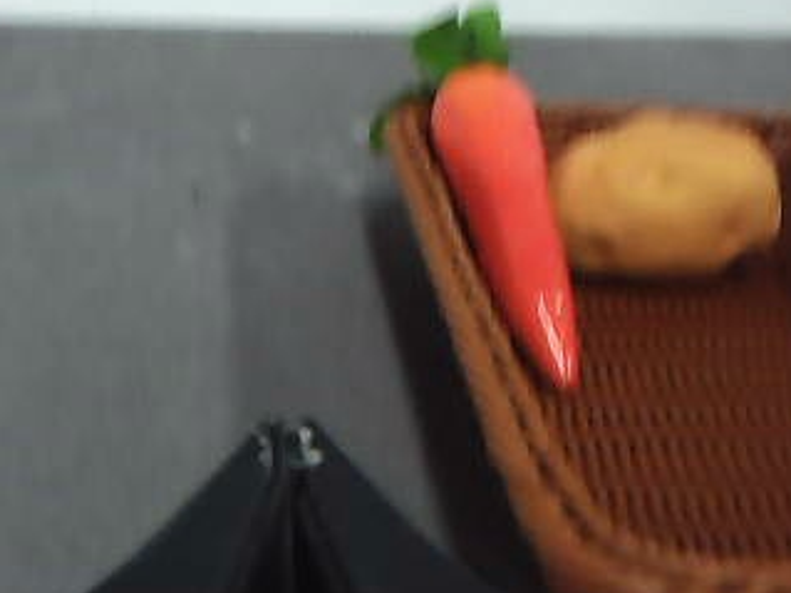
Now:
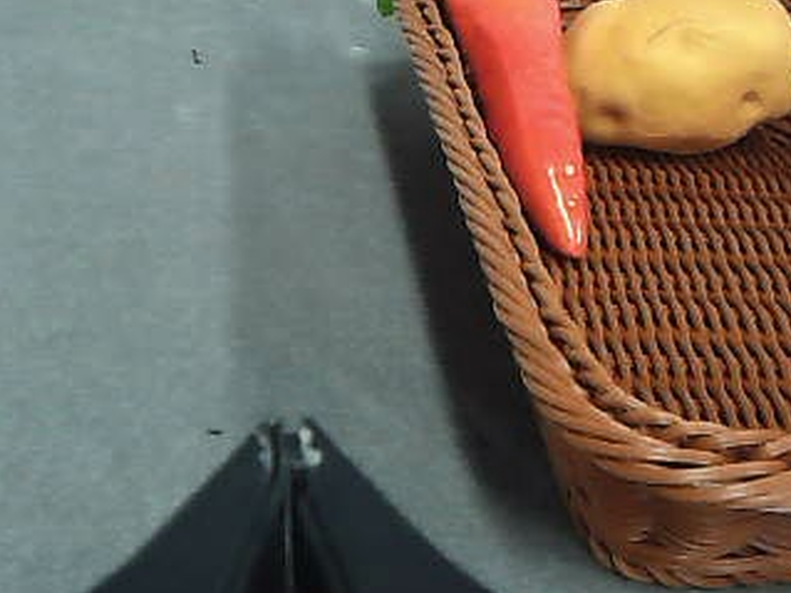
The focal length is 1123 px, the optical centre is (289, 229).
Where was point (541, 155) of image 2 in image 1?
[530, 291]
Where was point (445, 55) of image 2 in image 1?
[435, 195]
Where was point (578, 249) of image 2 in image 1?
[568, 382]
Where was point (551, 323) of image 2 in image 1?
[542, 455]
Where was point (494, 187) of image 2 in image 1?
[485, 322]
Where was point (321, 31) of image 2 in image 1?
[316, 167]
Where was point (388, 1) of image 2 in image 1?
[380, 143]
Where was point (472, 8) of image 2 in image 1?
[460, 150]
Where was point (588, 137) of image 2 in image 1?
[576, 269]
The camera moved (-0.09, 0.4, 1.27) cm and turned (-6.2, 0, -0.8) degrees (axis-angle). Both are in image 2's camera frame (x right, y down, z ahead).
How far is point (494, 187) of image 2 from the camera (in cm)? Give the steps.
Same point in image 1: (485, 322)
Lens distortion: small
With the camera's turn undone = (485, 322) rotated by (6.2, 0, 0.8) degrees = (484, 203)
Disparity in y = 203 - 187 = 16 px
Pixels from centre = 203 - 229 = -26 px
Depth = (focal length · move down - pixels from centre · move ahead) / disparity = (1123 · 0.4 - (-26) · 1.27) / 16 = (449.2 - (-33.02)) / 16 = 482.22 / 16 = 30.1 cm
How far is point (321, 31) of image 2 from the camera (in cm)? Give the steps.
Same point in image 1: (316, 167)
Lens distortion: small
With the camera's turn undone = (316, 167) rotated by (6.2, 0, 0.8) degrees = (318, 44)
Disparity in y = 44 - 31 = 13 px
Pixels from centre = 44 - 229 = -185 px
Depth = (focal length · move down - pixels from centre · move ahead) / disparity = (1123 · 0.4 - (-185) · 1.27) / 13 = (449.2 - (-234.95)) / 13 = 684.15 / 13 = 52.6 cm
